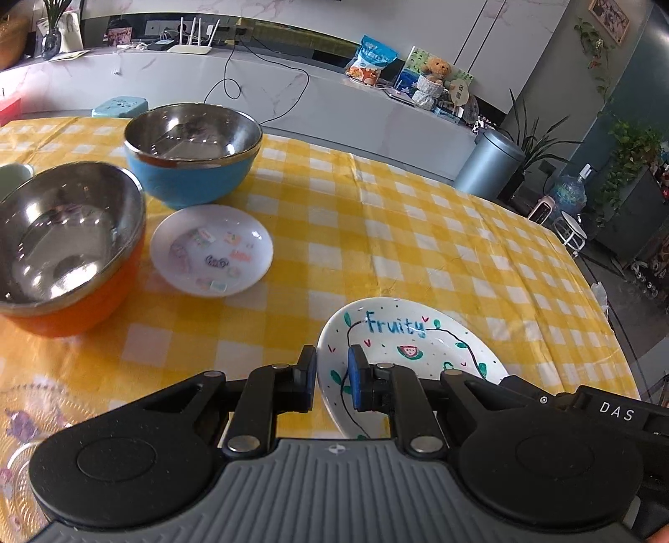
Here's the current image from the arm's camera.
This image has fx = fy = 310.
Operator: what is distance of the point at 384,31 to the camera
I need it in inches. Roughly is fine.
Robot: 44 inches.
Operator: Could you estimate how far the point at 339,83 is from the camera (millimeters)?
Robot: The point at 339,83 sits about 1142 millimeters away.
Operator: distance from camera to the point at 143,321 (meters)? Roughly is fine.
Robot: 0.18 meters from the camera.
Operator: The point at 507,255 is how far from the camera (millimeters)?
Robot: I'd say 398 millimeters.
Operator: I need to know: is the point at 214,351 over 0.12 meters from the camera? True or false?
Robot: True
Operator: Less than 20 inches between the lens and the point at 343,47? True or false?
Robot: False
